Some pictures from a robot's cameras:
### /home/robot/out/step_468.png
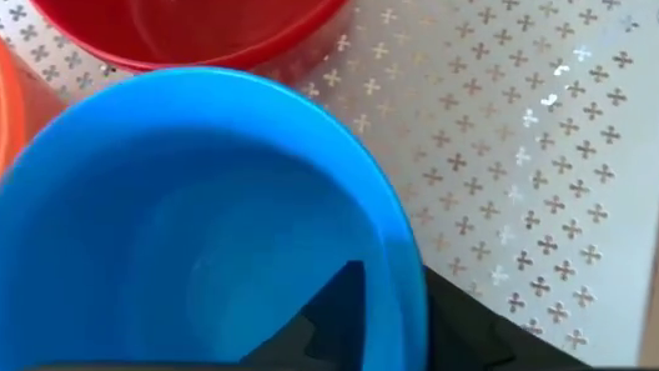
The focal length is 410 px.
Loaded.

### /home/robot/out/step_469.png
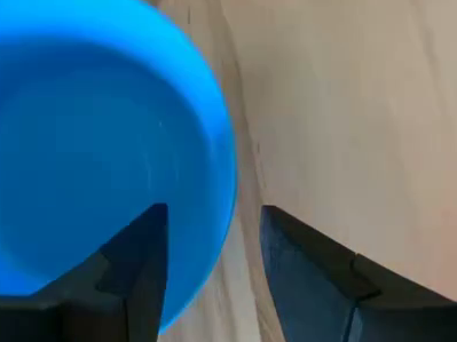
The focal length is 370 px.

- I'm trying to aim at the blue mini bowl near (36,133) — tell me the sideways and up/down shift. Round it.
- 7 centimetres to the left, then 2 centimetres up.
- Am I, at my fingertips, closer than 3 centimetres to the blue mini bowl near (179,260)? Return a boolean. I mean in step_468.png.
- False
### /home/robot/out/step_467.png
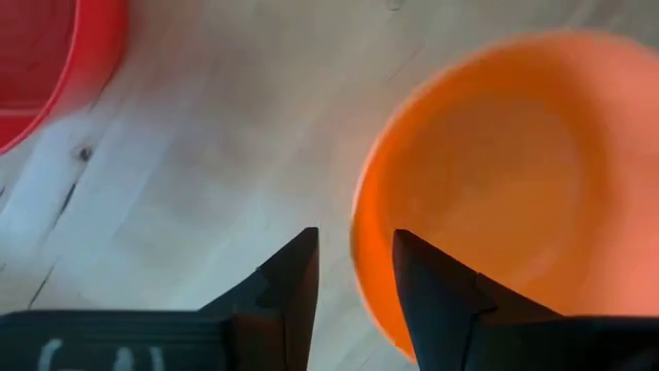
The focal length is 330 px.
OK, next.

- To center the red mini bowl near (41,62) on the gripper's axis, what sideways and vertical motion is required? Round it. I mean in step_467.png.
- 12 centimetres to the left, then 6 centimetres up.
